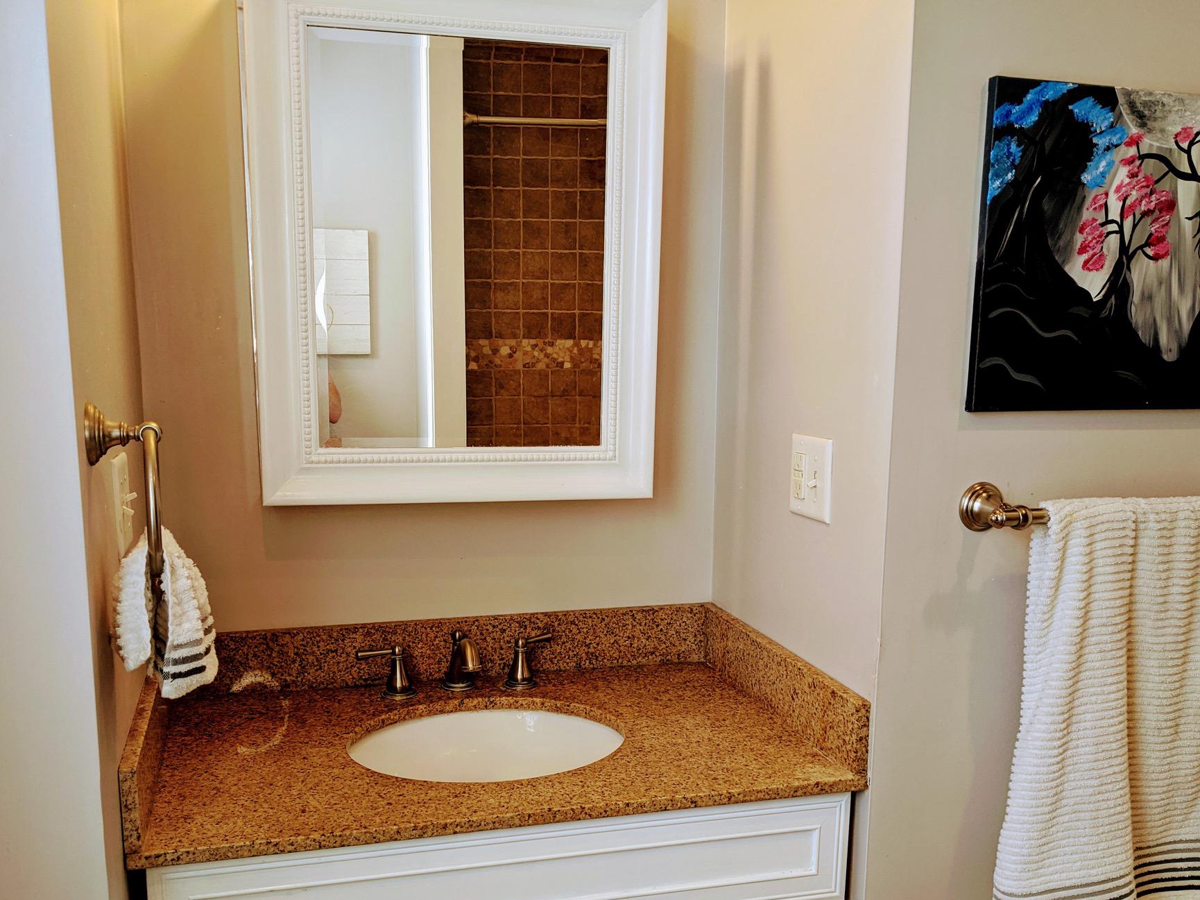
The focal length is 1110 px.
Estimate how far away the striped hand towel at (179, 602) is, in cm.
118.0
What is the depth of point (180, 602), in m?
1.13
